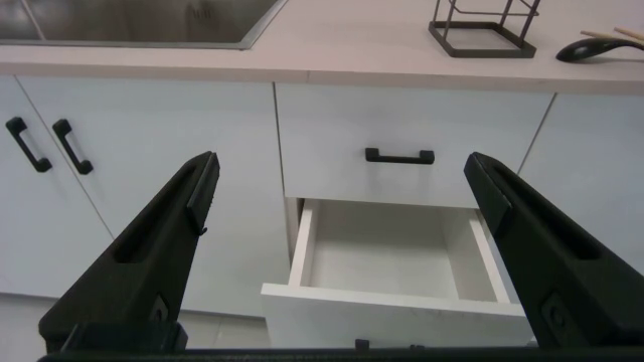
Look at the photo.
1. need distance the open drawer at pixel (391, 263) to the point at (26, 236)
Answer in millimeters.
I'd say 802 mm.
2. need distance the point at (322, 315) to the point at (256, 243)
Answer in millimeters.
I'd say 256 mm.
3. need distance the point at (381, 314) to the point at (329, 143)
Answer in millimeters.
I'd say 259 mm.
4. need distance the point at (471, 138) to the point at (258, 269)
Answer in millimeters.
I'd say 498 mm.
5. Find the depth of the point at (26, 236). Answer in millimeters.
That's 735 mm.
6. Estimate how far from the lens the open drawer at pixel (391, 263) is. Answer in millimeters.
Maybe 702 mm.
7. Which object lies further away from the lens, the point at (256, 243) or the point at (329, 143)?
the point at (256, 243)
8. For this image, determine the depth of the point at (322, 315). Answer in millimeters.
The camera is 466 mm from the point at (322, 315).
